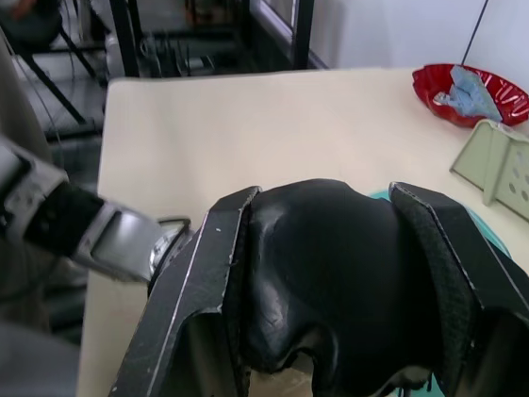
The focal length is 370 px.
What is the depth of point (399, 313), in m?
0.067
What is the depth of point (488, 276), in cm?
6.0
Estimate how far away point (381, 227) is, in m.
0.078
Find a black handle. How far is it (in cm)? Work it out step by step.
Position in the image: (328, 280)
Opposite edges: (244, 286), (435, 296)
Span in pixels = √((435 − 244)² + (296 − 286)²) = 191 px
Actual span ≈ 3.7 cm
Depth = focal length × actual span / span in pixels = 370 × 3.7 / 191 = 7.2 cm
